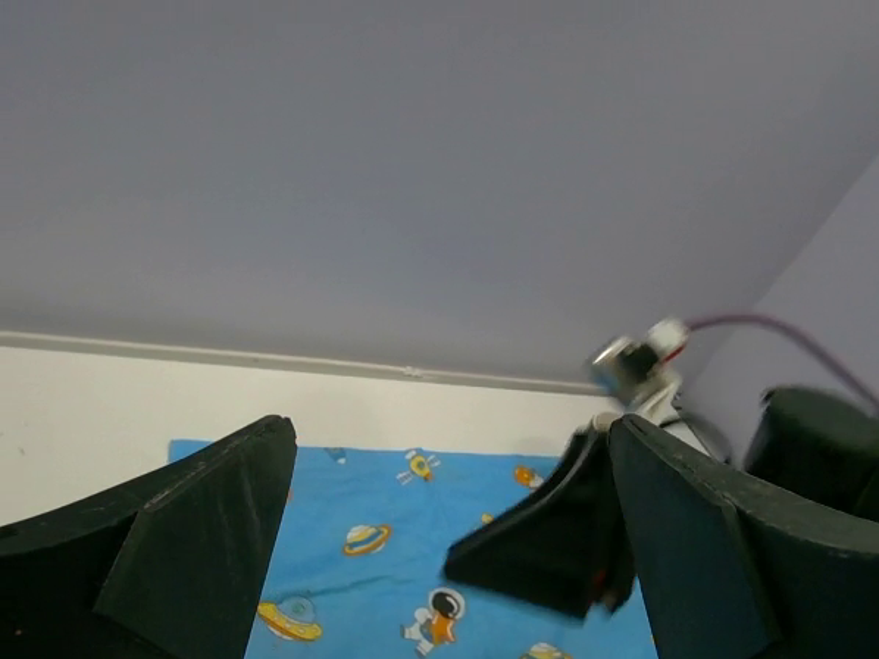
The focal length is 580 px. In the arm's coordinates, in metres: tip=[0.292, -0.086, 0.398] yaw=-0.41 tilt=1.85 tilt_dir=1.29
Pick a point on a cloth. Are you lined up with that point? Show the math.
Cloth: pixel (360, 625)
Going straight down, the gripper lands: below the image
Offset right in the image ≈ 0.051 m
Offset up in the image ≈ 0.171 m
Image right, in the arm's axes = (cos(yaw), sin(yaw)) = (cos(-0.41), sin(-0.41)) = (0.917, -0.399)
Image up, in the arm's axes = (-sin(yaw), cos(yaw)) = (0.399, 0.917)
Move = offset right · image right + offset up · image up = 0.051 · (0.917, -0.399) + 0.171 · (0.399, 0.917) = (0.115, 0.136) m
Target = tip + move = (0.292, -0.086) + (0.115, 0.136) = (0.407, 0.050) m
Distance to move = √(0.115² + 0.136²) = 0.178 m
Lined up (within 0.02 m)? 0.178 ≥ 0.02, so no
